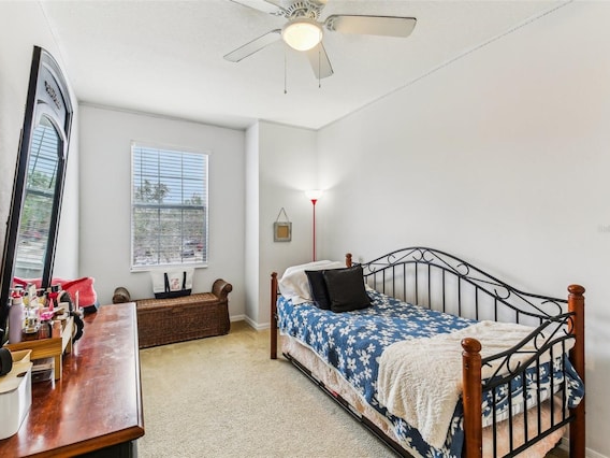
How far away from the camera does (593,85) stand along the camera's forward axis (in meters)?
1.94

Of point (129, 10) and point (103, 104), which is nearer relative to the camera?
point (129, 10)

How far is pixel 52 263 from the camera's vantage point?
1665 mm

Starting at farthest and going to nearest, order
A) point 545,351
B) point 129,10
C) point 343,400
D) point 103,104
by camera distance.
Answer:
point 103,104 → point 343,400 → point 129,10 → point 545,351

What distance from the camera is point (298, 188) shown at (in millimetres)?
4351

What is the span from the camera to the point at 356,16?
170cm

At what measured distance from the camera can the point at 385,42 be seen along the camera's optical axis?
2381 millimetres

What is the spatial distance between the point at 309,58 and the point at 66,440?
224cm

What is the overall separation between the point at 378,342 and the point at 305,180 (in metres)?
2.82

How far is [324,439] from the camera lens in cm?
204

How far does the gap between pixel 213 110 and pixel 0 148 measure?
257 cm

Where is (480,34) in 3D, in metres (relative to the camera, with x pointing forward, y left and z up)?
(2.33, -1.22, 1.35)

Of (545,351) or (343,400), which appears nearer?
(545,351)

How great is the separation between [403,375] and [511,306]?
1114 millimetres

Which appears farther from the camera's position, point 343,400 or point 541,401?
point 343,400

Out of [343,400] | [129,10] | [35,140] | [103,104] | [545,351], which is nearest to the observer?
[35,140]

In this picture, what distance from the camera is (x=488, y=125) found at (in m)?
2.46

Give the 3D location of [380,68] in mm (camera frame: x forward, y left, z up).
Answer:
(2767, -631, 1348)

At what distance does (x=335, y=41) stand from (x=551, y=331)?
2.39m

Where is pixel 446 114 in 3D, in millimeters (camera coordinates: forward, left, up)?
(2771, -1173, 954)

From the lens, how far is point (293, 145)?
4318mm

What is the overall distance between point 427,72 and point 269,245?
2520 millimetres

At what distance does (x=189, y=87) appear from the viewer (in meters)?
3.07
